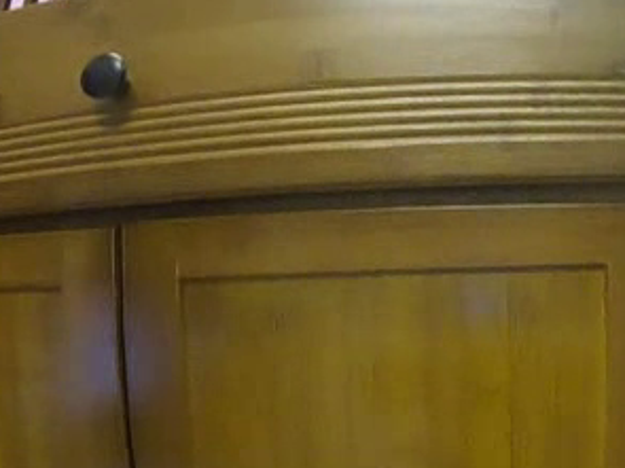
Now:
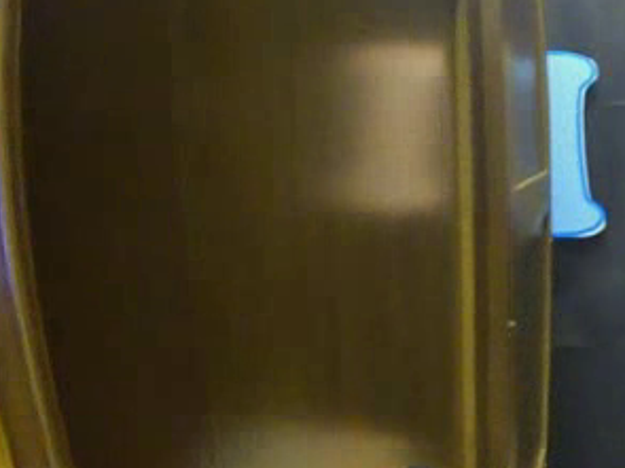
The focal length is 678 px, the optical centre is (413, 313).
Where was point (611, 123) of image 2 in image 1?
hidden
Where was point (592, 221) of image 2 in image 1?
hidden
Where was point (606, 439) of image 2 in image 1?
out of view
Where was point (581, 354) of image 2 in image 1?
out of view
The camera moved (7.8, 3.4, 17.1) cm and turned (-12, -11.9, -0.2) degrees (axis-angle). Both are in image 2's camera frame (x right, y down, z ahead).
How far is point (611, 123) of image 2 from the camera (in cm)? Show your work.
Same point in image 1: hidden, so can't triangulate
Depth by eye ≈ 91.3 cm
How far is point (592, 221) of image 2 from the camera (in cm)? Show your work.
Same point in image 1: hidden, so can't triangulate
Depth by eye ≈ 94.0 cm
